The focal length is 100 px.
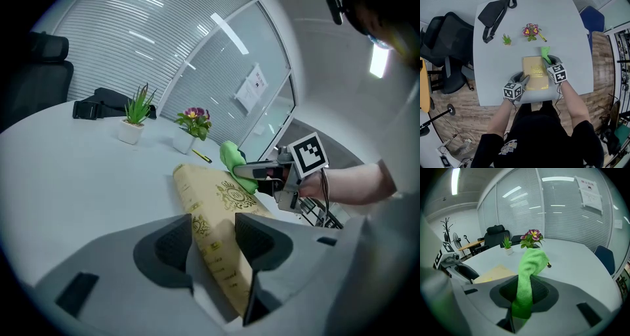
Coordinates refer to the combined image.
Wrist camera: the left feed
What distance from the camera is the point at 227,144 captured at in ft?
0.810

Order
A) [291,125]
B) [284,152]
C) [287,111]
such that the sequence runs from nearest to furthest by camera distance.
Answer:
[284,152]
[287,111]
[291,125]

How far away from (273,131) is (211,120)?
147.5 centimetres

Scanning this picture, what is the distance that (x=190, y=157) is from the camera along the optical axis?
1.042 ft

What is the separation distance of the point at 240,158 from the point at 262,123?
1.520 m

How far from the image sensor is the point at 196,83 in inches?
24.61

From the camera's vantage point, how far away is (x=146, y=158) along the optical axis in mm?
185

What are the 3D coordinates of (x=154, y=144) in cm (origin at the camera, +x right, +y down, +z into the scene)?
(-16.2, -6.2, 25.4)

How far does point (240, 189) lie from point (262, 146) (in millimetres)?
1953

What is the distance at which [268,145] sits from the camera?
1.900m

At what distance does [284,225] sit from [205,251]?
0.256 ft

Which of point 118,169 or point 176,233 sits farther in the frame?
point 118,169

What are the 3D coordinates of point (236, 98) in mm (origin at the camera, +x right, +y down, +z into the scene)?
(254, -680, 863)

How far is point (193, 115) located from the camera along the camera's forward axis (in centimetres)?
26.8

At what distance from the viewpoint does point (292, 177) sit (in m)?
0.150

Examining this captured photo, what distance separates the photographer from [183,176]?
0.150 meters

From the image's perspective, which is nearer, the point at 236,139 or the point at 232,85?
the point at 232,85
